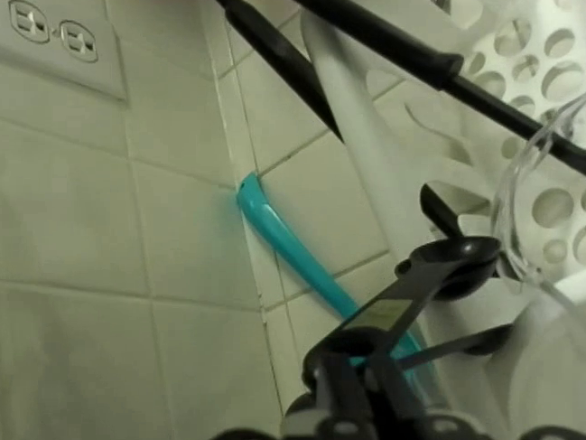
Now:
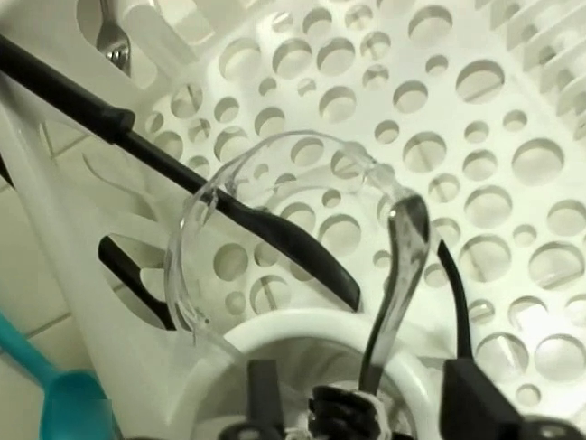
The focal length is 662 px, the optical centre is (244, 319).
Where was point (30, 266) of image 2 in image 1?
[339, 211]
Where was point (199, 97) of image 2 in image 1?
[527, 31]
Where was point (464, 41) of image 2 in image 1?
out of view
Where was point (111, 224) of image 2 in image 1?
[429, 170]
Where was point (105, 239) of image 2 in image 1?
[424, 186]
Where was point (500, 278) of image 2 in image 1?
out of view
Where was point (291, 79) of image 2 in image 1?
out of view
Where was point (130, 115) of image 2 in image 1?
[459, 59]
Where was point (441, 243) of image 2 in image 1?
out of view
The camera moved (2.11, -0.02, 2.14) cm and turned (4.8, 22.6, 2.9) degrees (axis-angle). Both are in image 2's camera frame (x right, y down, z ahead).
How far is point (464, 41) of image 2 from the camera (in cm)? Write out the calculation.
Same point in image 1: out of view, so can't triangulate
Estimated depth ≈ 35.4 cm
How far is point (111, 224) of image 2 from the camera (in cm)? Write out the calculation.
Same point in image 1: (429, 170)
Lens distortion: small
Without the rotation = (429, 170) rotated by (-4.8, -22.6, -2.9) degrees = (156, 229)
Disparity in x = 156 − 111 = 45 px
Pixels from centre = 156 − 244 = -88 px
Depth = (focal length × move right − pixels from centre × move ahead) / disparity = (662 × 2.11 − (-88) × 2.14) / 45 = (1396.82 − (-188.32)) / 45 = 1585.14 / 45 = 35.2 cm
